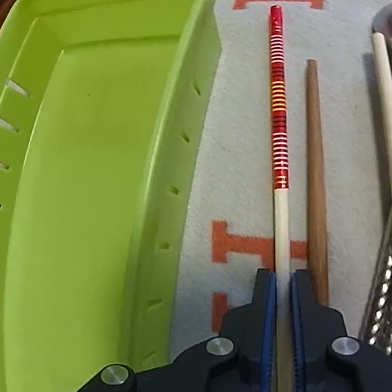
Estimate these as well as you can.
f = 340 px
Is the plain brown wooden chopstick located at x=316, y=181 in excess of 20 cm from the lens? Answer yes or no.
no
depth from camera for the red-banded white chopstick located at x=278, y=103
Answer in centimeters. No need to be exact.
12 cm or so.
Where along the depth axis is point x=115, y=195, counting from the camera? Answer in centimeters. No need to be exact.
That's 14 cm.
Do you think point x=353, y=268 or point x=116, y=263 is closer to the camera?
That would be point x=353, y=268.
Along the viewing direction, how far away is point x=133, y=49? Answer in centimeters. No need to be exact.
Somewhere near 15 cm.
